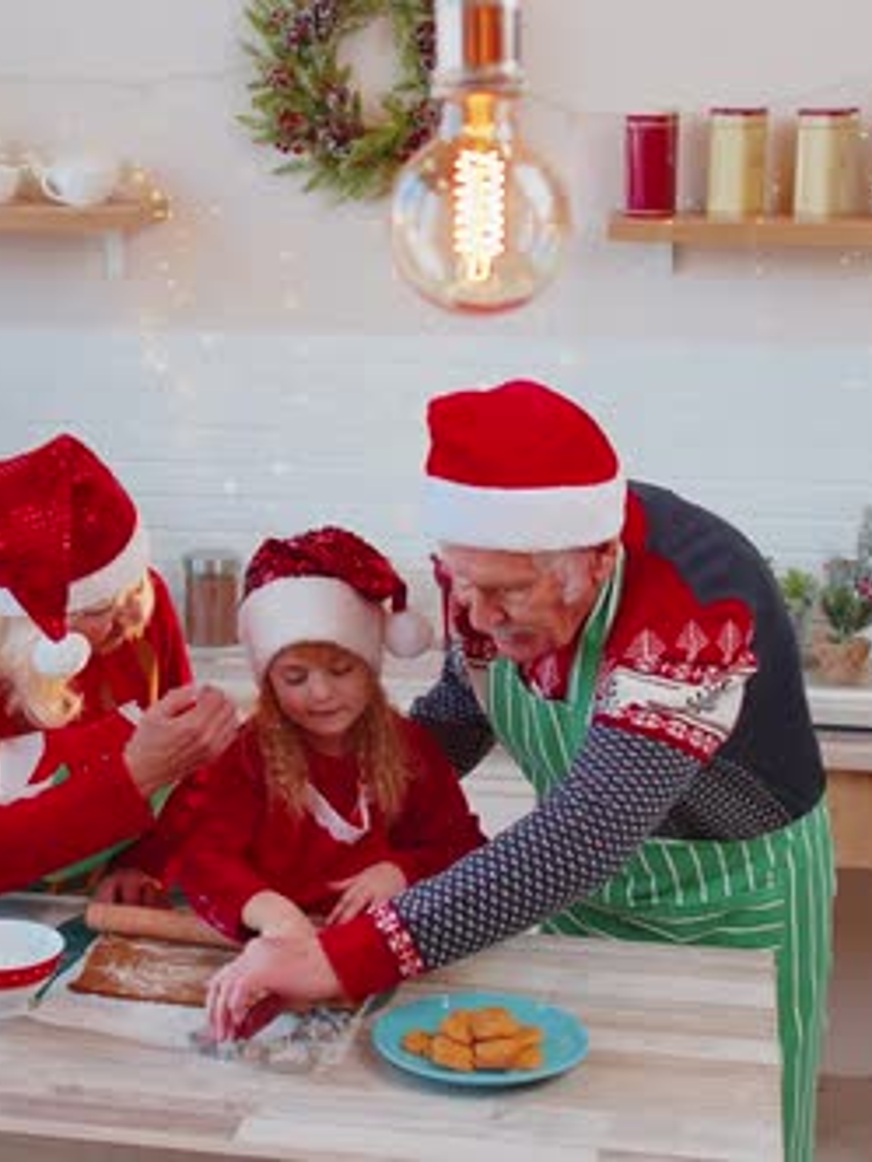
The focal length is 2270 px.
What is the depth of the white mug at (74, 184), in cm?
467.2
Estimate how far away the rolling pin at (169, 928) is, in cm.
280.3
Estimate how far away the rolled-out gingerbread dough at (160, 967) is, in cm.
269.9
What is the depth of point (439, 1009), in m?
2.504
